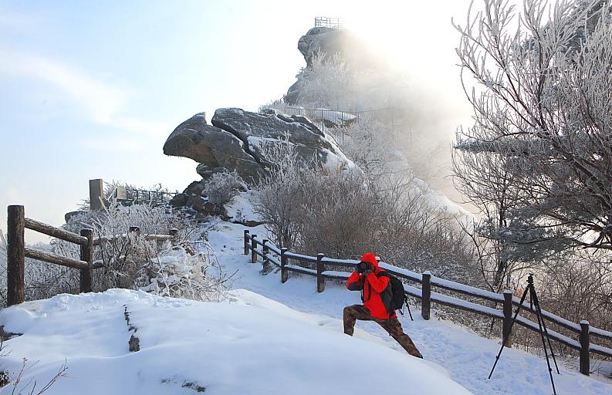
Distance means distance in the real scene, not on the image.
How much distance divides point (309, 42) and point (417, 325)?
72644 mm

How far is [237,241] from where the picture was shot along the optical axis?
22797 mm

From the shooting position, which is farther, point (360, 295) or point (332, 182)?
point (332, 182)

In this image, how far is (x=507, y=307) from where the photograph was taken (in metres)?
8.14

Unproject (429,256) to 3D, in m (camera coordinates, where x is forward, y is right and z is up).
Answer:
(12.64, 3.49, -1.67)

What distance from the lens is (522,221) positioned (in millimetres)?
10742

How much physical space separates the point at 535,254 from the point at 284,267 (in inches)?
278

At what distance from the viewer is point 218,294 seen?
708 cm

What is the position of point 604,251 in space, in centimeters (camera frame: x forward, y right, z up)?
(1366, 911, -166)

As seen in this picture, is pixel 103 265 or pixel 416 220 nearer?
pixel 103 265

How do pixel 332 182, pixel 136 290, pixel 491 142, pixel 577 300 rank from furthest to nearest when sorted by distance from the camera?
pixel 332 182, pixel 577 300, pixel 491 142, pixel 136 290

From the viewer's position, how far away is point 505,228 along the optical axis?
11414 millimetres

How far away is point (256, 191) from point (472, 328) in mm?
15201

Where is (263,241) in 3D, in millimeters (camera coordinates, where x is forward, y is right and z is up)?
(17016, -1614, -1658)

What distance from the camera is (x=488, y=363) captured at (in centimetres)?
704

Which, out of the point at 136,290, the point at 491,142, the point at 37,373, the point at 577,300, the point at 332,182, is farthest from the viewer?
the point at 332,182

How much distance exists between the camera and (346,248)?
13.5 m

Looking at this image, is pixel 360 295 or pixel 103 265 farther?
pixel 360 295

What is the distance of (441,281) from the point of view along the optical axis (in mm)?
9094

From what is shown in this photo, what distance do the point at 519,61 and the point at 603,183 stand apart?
9.07 feet

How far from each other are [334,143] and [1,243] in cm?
2731

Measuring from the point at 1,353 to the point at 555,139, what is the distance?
880 cm

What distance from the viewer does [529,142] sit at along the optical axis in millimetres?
9117
